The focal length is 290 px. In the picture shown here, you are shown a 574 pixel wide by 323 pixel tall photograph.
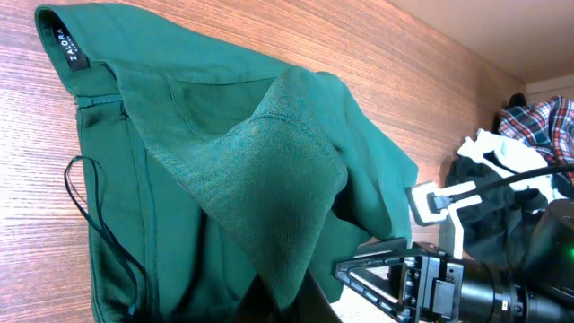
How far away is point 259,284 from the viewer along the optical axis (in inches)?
2.75

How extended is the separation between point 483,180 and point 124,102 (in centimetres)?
56.2

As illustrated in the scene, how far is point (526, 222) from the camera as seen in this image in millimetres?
510

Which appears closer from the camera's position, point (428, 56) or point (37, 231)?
point (37, 231)

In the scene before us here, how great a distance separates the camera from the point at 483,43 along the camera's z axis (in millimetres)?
642

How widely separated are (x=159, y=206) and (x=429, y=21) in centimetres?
59.6

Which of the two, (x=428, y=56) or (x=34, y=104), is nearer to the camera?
(x=34, y=104)

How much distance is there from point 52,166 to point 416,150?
0.497m

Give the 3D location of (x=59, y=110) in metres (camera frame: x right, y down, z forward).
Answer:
(-0.192, -0.043, 0.242)

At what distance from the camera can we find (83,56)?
25.1cm

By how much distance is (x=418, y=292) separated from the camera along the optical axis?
237 mm

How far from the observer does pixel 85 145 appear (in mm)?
246

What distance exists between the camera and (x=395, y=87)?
497 millimetres

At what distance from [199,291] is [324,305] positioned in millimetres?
250

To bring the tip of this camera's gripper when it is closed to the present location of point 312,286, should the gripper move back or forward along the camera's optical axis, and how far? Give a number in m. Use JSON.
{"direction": "back", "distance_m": 0.027}

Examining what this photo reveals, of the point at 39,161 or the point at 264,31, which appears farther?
the point at 264,31

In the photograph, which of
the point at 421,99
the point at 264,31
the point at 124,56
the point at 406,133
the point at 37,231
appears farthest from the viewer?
the point at 421,99

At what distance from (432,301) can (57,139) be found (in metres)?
0.336

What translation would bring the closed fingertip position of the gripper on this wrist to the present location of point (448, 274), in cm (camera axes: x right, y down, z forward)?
(13.3, 5.8, 14.0)

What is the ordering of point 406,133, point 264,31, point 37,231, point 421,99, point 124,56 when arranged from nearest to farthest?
point 37,231 → point 124,56 → point 264,31 → point 406,133 → point 421,99

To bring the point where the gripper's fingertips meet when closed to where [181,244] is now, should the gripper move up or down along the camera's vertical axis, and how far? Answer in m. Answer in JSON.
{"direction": "down", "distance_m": 0.043}

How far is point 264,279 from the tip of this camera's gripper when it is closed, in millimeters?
25

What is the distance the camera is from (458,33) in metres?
0.607

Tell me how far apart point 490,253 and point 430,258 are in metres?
0.391

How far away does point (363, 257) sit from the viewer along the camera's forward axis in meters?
0.263

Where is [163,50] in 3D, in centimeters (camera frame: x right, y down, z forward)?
(-12.4, -11.1, 28.9)

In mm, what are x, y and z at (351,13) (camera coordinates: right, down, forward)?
(101, -236, 458)
